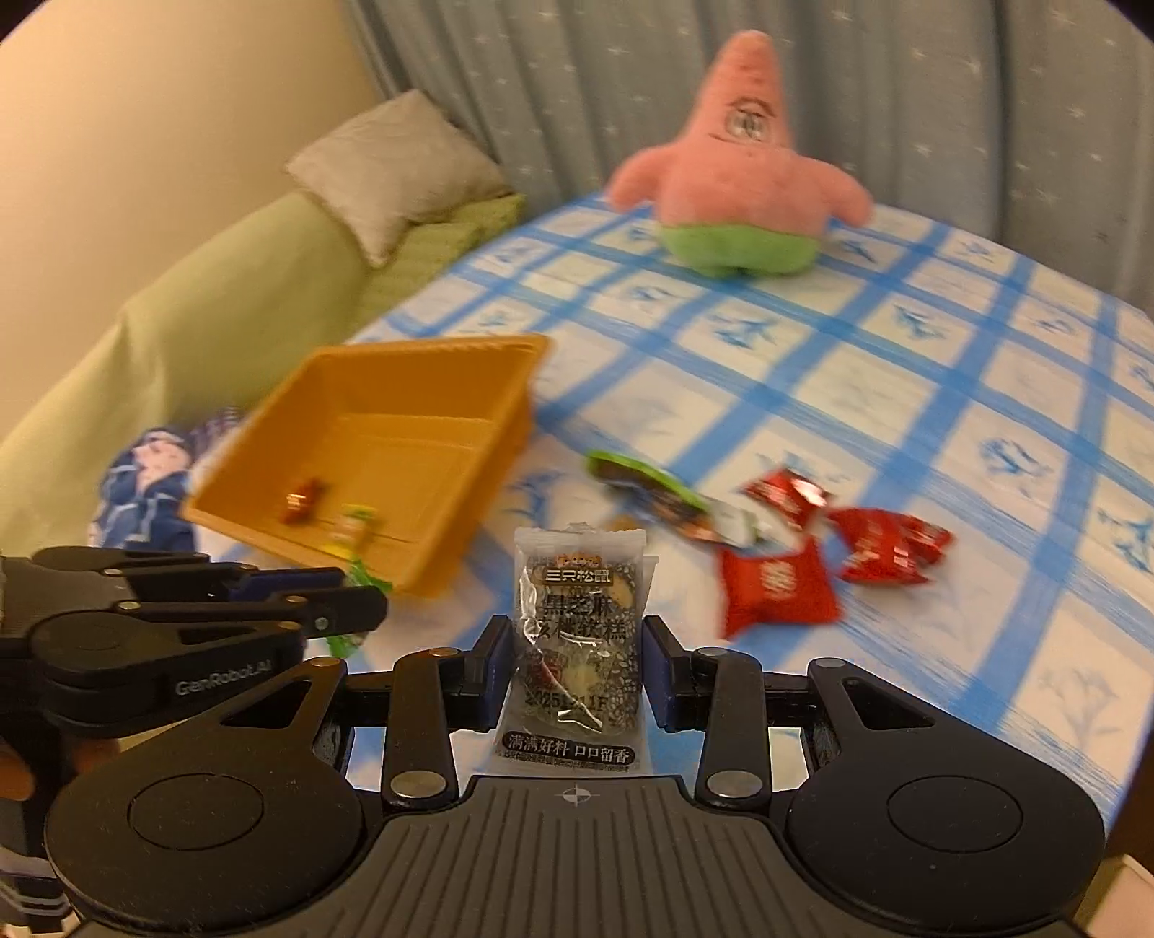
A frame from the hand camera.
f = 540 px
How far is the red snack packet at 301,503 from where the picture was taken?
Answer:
approx. 16.0 inches
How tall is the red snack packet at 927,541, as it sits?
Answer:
approx. 0.8 inches
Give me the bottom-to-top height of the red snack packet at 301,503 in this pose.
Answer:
approx. 0.8 inches
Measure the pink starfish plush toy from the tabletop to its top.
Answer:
approx. 8.7 inches
